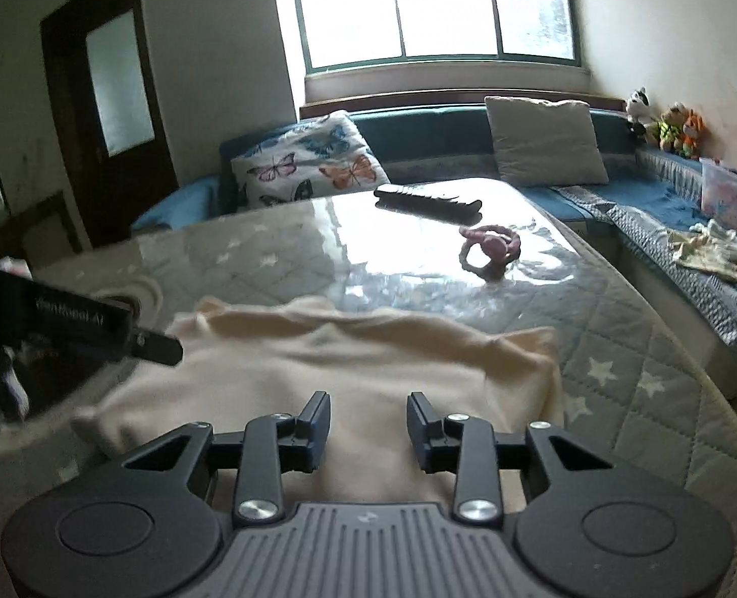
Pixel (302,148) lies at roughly 5 ft from the camera.
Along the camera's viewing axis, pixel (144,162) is 7 ft out.
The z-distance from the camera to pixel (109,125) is 7 ft.
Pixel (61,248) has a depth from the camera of 7 ft.
